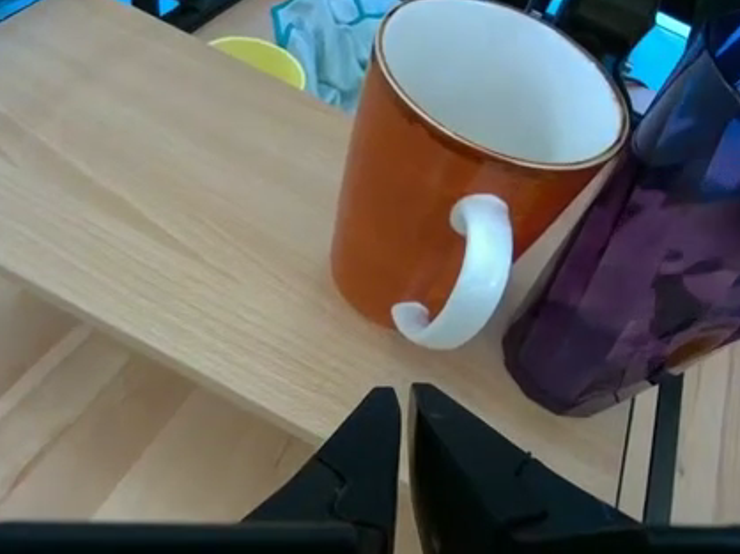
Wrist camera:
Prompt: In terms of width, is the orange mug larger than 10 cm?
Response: No

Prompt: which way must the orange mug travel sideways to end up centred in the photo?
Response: Left

